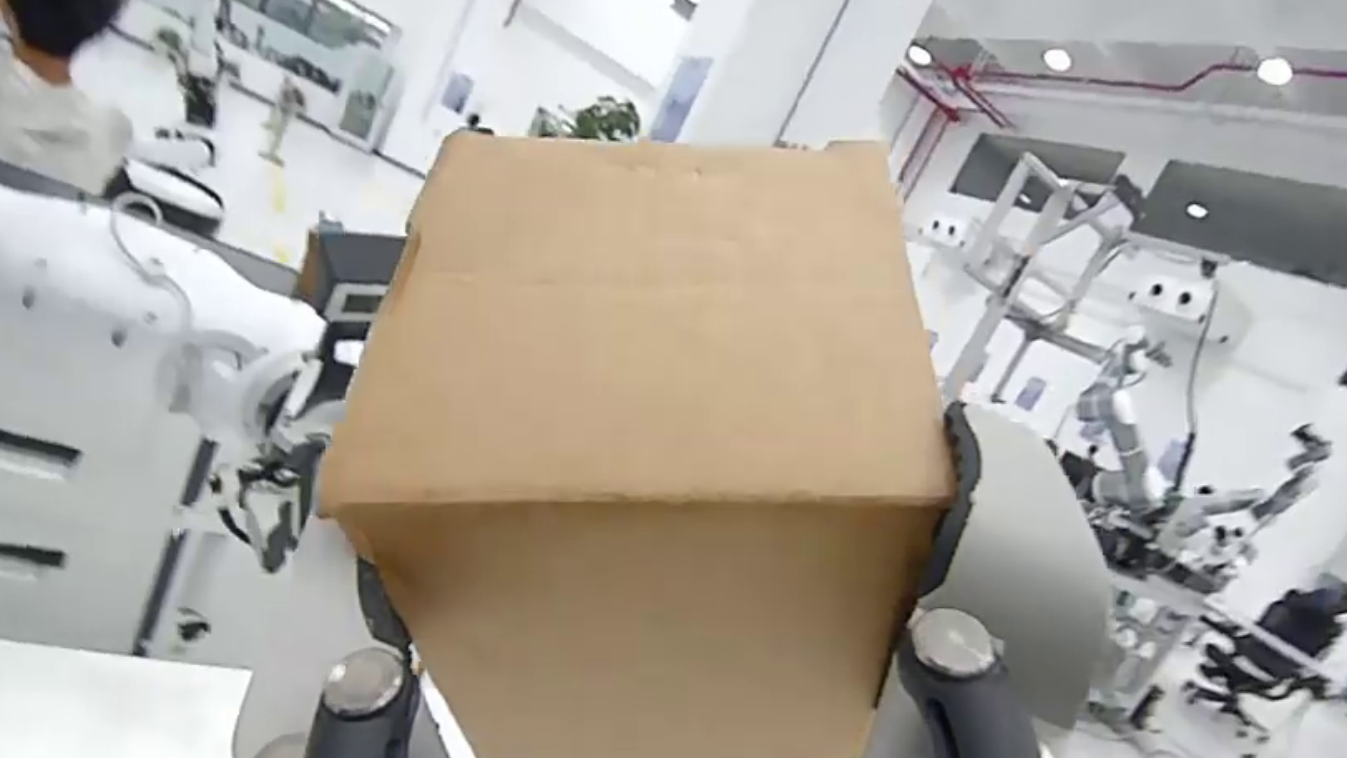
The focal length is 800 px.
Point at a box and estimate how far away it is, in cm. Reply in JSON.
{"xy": [636, 462], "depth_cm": 9.9}
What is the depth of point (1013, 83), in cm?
735.9
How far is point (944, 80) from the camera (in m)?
7.370
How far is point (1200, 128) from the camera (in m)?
6.689
